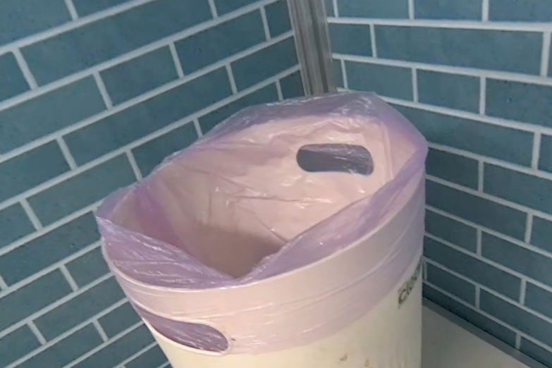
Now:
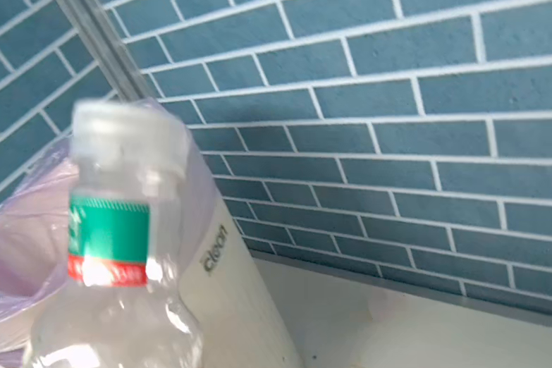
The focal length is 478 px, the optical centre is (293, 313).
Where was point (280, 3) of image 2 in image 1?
[550, 34]
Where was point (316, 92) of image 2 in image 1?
[543, 140]
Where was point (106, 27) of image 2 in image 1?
[317, 0]
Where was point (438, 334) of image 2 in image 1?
out of view
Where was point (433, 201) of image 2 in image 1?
out of view
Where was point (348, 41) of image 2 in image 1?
out of view
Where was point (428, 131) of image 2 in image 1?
out of view
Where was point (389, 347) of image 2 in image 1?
out of view
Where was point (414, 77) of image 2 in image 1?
out of view
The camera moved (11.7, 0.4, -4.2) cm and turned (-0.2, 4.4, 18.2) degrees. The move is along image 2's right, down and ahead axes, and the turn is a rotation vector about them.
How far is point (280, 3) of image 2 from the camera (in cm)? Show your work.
In image 1: (550, 34)
Lens distortion: small, but non-square pixels can throw off triangulation
Depth by eye ≈ 45.3 cm
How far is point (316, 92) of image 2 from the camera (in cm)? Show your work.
In image 1: (543, 140)
Lens distortion: small, but non-square pixels can throw off triangulation
Depth by eye ≈ 50.5 cm
